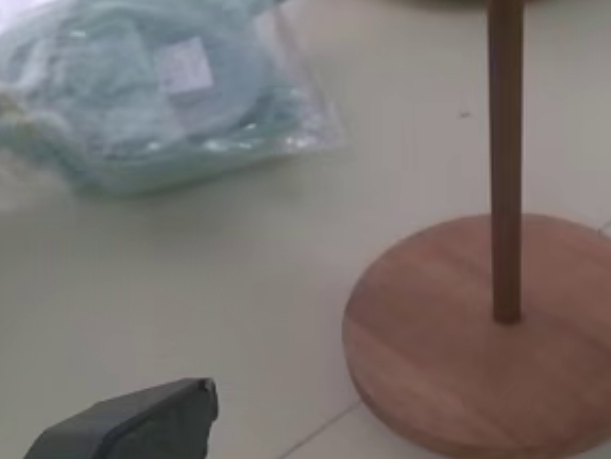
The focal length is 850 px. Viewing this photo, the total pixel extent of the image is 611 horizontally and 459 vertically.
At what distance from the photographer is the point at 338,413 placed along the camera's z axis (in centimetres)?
32.4

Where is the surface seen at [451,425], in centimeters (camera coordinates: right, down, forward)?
(5.3, 7.1, 29.9)

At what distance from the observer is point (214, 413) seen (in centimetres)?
9.6

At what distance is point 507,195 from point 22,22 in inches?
12.85

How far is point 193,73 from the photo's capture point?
18.34 inches

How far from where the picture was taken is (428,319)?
34.1 cm

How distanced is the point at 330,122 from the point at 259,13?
0.098 meters

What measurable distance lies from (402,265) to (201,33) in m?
0.192

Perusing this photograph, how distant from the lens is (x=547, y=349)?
1.042 ft

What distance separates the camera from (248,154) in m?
0.437

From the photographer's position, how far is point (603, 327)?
12.62 inches

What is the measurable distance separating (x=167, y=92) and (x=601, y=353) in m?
0.260

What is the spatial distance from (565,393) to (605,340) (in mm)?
32

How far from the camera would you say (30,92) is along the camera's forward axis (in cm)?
46.1

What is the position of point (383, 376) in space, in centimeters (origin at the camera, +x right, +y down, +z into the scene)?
(3.0, 5.7, 32.3)

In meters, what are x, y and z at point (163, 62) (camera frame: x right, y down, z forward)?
(-0.072, -0.086, 0.472)

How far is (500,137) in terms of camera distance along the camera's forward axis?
287 mm

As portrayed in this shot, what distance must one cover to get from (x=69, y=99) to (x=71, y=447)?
0.400m
